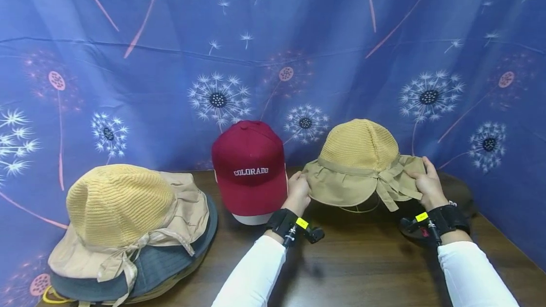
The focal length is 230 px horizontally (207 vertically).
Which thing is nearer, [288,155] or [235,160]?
[235,160]

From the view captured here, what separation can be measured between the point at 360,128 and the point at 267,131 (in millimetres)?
218

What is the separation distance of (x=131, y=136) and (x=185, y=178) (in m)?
0.271

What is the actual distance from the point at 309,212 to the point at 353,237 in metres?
0.130

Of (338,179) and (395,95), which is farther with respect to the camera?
(395,95)

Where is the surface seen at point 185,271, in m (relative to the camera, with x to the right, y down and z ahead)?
(-0.179, 0.268, 0.467)

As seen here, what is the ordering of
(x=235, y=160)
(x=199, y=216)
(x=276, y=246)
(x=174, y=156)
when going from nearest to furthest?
(x=276, y=246), (x=235, y=160), (x=199, y=216), (x=174, y=156)

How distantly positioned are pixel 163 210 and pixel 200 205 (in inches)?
4.55

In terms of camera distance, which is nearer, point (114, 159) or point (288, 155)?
point (114, 159)

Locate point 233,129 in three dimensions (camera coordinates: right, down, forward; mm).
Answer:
(-90, -60, 527)

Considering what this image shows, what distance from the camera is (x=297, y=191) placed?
499 mm

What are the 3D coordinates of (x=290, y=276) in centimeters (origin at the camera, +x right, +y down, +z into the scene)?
(3.6, 28.5, 46.4)

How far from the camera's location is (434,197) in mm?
472

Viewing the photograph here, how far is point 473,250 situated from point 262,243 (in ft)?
1.154

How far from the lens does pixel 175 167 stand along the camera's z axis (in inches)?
31.81

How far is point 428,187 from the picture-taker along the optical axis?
48.5cm

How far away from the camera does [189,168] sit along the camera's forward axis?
81.4 centimetres

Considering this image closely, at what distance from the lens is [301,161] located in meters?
0.823

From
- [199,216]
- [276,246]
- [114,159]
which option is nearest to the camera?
[276,246]

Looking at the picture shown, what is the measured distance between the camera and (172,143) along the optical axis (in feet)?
2.496

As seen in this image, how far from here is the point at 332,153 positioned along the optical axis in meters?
0.534

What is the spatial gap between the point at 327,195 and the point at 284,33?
0.449 m

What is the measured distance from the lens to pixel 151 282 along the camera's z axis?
1.356ft
